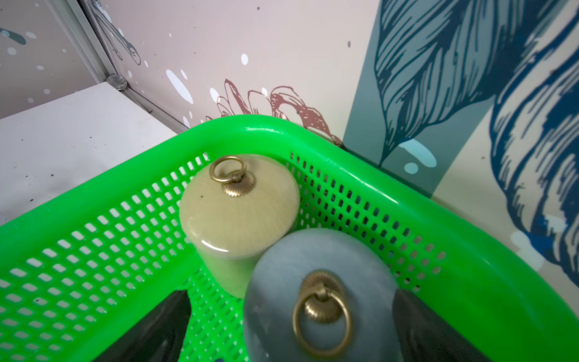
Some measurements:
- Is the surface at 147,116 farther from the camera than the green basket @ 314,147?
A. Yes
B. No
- A.
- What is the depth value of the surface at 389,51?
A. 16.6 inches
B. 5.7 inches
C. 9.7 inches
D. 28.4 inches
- B.
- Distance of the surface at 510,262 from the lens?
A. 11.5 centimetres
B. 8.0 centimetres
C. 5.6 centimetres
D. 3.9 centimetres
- A.
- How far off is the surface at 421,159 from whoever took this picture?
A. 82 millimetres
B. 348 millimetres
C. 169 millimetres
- C.
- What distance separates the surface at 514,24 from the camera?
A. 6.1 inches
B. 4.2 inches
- B.
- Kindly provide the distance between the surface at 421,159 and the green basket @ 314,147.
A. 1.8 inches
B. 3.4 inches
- B.
